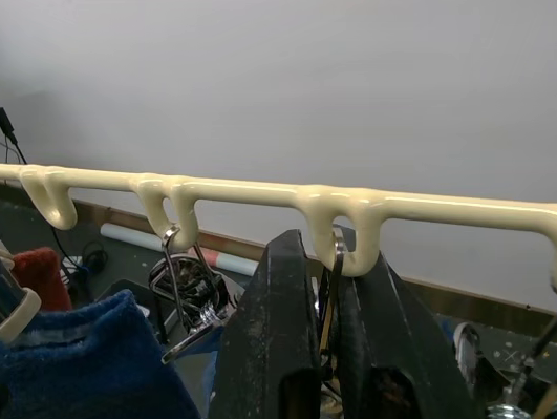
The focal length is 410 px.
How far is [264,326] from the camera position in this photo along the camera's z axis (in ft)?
0.22

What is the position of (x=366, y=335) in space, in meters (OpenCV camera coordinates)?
(0.014, 0.020, 0.066)

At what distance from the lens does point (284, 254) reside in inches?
3.28

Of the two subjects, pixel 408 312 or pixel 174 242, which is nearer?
pixel 408 312

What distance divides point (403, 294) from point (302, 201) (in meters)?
0.03

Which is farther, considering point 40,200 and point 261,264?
point 40,200

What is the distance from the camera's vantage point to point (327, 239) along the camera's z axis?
0.08m

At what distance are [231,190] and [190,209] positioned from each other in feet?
0.04

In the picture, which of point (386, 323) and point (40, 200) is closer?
point (386, 323)

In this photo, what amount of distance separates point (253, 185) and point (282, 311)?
29 millimetres

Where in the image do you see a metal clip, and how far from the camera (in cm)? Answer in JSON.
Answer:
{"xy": [336, 275], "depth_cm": 7.9}

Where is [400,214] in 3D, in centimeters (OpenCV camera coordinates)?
(2.2, 0.1, 7.4)

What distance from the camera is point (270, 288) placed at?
0.07m

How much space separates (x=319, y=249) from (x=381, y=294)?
0.58 inches

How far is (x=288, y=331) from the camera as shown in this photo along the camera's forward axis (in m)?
0.07

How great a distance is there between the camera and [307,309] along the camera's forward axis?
6.9 centimetres

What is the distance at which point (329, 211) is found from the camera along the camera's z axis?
78 millimetres

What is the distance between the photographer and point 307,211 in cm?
8.0
